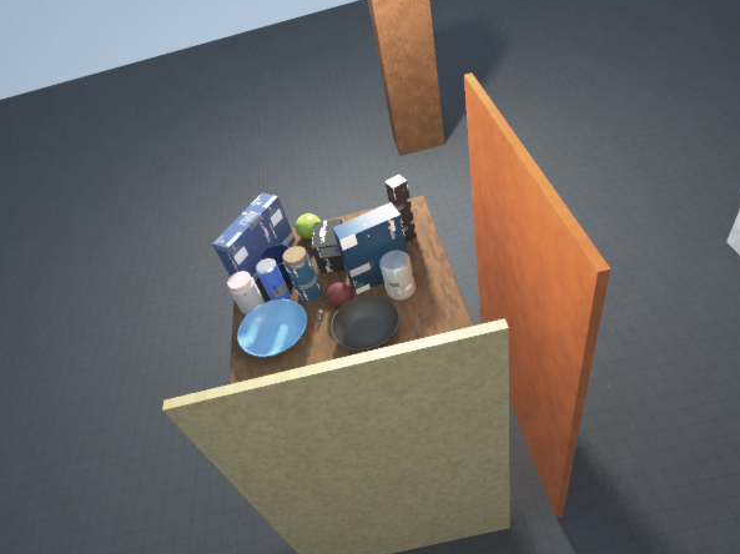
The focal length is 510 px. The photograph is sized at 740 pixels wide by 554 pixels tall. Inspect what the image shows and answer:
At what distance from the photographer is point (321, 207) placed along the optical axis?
2.87 metres

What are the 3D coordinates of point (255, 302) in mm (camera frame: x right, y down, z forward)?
(-300, 67, 1334)

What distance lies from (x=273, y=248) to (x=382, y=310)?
36.5cm

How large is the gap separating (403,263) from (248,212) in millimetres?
468

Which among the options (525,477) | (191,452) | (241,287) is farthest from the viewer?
(191,452)

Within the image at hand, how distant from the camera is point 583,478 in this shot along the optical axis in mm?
1628

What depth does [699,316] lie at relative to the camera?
6.383 ft

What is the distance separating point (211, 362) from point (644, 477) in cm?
168.6

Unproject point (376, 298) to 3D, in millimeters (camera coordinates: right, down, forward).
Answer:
(15, 54, 1271)

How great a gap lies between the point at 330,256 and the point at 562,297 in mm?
612

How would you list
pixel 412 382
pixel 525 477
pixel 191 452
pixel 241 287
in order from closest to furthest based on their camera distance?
pixel 412 382
pixel 241 287
pixel 525 477
pixel 191 452

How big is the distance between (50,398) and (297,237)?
5.151 feet

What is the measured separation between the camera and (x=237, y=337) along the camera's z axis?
51.81 inches

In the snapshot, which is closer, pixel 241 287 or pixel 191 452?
pixel 241 287

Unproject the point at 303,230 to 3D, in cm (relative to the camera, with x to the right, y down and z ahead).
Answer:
(-19.2, -13.5, 148.1)

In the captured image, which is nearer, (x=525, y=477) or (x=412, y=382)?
(x=412, y=382)

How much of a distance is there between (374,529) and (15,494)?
150.7 cm

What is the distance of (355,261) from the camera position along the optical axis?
4.141ft

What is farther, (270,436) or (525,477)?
(525,477)

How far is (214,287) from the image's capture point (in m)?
2.58

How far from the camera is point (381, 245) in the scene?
126.2 centimetres

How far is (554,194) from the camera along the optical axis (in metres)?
0.95

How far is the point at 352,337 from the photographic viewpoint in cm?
123.8
